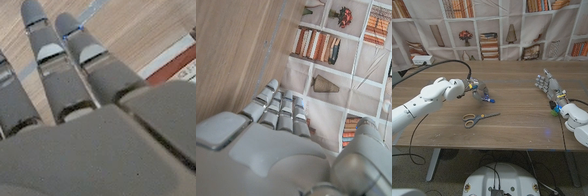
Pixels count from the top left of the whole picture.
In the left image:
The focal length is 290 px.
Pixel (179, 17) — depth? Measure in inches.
Roughly 17.2 inches.
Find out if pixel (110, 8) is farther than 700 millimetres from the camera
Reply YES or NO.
NO
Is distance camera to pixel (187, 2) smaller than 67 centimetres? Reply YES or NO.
YES
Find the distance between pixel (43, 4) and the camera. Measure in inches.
About 9.2 inches from the camera.
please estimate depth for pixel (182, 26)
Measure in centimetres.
Estimated at 47.5 centimetres.
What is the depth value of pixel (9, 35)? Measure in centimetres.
Approximately 24.4 centimetres.
